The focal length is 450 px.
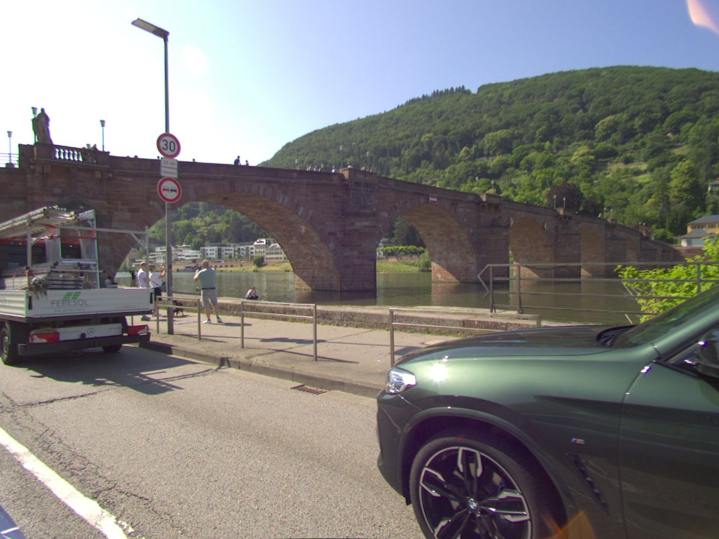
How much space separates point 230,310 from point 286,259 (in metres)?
38.3

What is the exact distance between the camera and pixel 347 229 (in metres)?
47.3

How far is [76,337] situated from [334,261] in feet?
131

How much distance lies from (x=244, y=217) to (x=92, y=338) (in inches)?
1650

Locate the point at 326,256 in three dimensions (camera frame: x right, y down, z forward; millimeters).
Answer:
(-3572, -1373, 47032)

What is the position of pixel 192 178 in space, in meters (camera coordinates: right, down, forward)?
(-13.58, -7.12, 35.45)

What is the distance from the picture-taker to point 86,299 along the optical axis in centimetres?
700

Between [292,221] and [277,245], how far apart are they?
22.7ft

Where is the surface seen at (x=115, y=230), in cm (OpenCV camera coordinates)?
(-424, -66, 751)

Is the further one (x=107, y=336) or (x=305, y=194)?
(x=305, y=194)

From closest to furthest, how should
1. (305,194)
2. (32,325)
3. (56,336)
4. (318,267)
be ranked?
(32,325), (56,336), (305,194), (318,267)

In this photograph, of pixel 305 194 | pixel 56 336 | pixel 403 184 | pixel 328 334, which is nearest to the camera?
pixel 56 336

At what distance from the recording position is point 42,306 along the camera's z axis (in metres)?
6.48

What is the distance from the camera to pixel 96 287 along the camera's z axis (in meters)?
7.91

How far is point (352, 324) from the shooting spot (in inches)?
422

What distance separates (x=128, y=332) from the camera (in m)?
7.66

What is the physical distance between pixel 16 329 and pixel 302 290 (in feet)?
146

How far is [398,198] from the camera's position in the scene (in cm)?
5404

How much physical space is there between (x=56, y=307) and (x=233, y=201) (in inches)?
1472

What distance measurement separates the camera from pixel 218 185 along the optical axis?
122 feet

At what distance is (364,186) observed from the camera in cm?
4963

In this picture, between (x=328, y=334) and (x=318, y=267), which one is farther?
(x=318, y=267)
